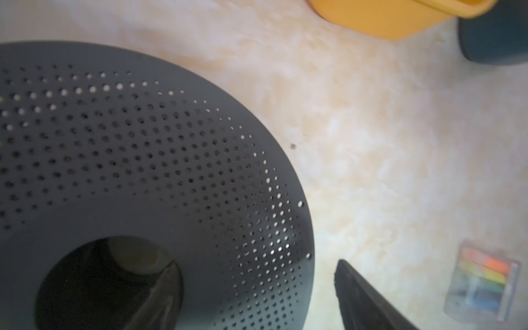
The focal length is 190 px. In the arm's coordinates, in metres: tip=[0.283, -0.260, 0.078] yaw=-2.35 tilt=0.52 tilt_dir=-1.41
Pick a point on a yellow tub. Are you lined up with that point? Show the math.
Yellow tub: at (384, 18)
Going straight down, the gripper lands at: (255, 271)
Error right in the picture ~ 0.123 m
Error up in the picture ~ 0.161 m
Picture right, in the arm's axes = (cos(yaw), sin(yaw)) = (cos(-2.35), sin(-2.35)) = (-0.703, -0.711)
Picture up, in the arm's axes = (-sin(yaw), cos(yaw)) = (0.711, -0.703)
Move = error right * picture right + error up * picture up = 0.123 * (-0.703, -0.711) + 0.161 * (0.711, -0.703) = (0.028, -0.201) m
Target = tip + move = (0.283, -0.260) + (0.028, -0.201) = (0.311, -0.461) m
Distance to move = sqrt(0.028**2 + (-0.201)**2) = 0.203 m
Lined up (within 0.02 m)? 0.203 >= 0.02, so no
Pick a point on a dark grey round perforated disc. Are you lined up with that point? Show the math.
Dark grey round perforated disc: at (134, 153)
Going straight down, the gripper lands at: (255, 271)
Error right in the picture ~ -0.051 m
Error up in the picture ~ 0.056 m
Picture right, in the arm's axes = (cos(yaw), sin(yaw)) = (cos(-2.35), sin(-2.35)) = (-0.703, -0.711)
Picture up, in the arm's axes = (-sin(yaw), cos(yaw)) = (0.711, -0.703)
Move = error right * picture right + error up * picture up = -0.051 * (-0.703, -0.711) + 0.056 * (0.711, -0.703) = (0.076, -0.003) m
Target = tip + move = (0.283, -0.260) + (0.076, -0.003) = (0.359, -0.263) m
Distance to move = sqrt(0.076**2 + (-0.003)**2) = 0.076 m
Lined up (within 0.02 m)? 0.076 >= 0.02, so no
